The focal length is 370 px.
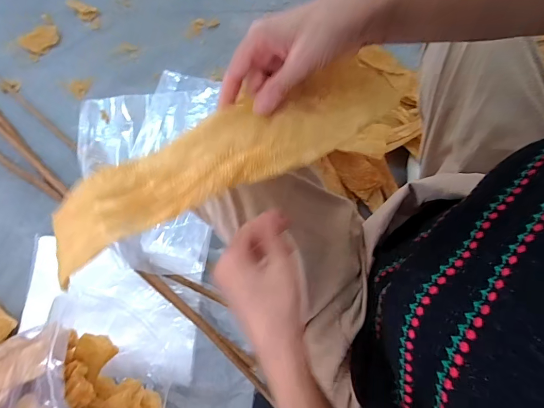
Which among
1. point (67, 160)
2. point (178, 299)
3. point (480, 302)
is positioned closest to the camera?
point (480, 302)

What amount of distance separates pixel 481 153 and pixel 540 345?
0.366 m

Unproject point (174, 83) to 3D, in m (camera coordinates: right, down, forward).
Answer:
(-0.235, -0.290, 0.893)

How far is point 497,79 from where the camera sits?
462mm

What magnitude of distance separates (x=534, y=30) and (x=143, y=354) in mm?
756

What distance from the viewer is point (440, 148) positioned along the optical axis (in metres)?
0.538

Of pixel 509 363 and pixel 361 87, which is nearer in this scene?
pixel 509 363

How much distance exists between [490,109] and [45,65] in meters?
0.981

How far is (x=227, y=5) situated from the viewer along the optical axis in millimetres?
954

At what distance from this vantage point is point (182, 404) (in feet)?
2.336

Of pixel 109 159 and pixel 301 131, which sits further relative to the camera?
pixel 109 159

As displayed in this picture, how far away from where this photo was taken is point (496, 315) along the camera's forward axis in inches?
8.48

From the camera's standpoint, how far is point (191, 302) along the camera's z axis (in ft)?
2.452

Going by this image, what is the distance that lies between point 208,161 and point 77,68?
2.672 ft

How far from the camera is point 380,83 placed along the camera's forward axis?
337mm

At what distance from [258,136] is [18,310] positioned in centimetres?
72.6

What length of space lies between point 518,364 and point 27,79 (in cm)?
108.6

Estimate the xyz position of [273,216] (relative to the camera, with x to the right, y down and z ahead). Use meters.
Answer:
(0.001, 0.013, 0.359)

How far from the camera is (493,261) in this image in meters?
0.241

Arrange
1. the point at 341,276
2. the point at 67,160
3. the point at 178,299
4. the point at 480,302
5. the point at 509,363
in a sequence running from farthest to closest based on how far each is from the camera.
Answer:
1. the point at 67,160
2. the point at 178,299
3. the point at 341,276
4. the point at 480,302
5. the point at 509,363

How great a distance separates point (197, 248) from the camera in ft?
2.497

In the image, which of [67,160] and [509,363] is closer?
[509,363]

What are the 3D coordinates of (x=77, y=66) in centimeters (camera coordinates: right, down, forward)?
(-49.0, -34.5, 92.9)
